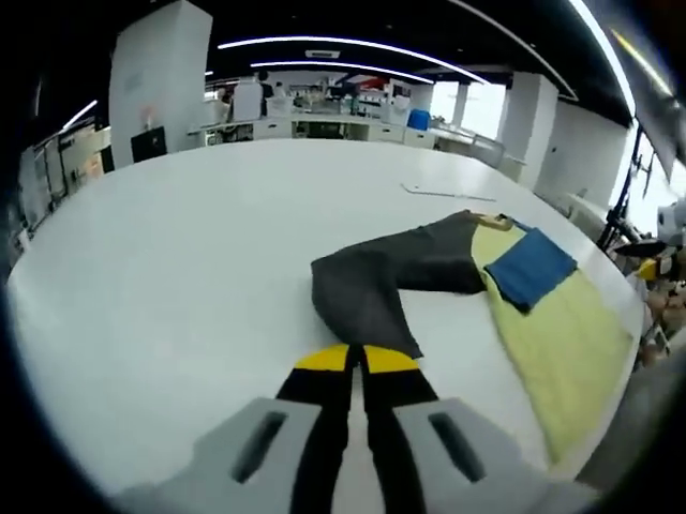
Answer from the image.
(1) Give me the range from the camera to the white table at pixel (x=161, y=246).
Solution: 24.8 cm
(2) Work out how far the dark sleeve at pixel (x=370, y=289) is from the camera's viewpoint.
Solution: 16.4 cm
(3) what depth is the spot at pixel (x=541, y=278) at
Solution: 27.1 cm
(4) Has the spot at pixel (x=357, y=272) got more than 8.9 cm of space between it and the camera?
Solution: yes
